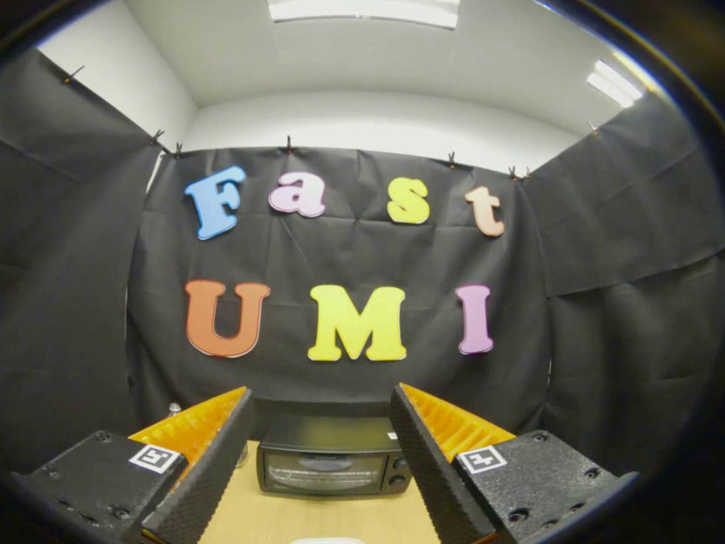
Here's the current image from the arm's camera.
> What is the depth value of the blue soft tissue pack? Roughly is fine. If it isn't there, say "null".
null
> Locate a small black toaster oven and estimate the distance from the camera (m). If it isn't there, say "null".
332,465, 0.42 m
